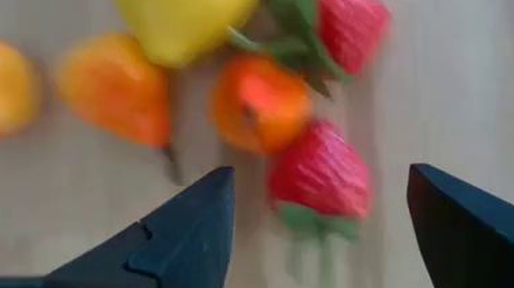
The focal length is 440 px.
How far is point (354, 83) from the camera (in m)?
0.152
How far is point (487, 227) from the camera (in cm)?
7.2
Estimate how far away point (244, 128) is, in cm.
12.4
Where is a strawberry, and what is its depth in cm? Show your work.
Location: (320, 193)
Edges: (269, 188), (357, 226)
Apparent size = √((357 − 269)² + (226 − 188)²) = 96 px
Physical size ≈ 2.8 cm
Depth = focal length × physical size / apparent size = 440 × 2.8 / 96 = 12.8 cm
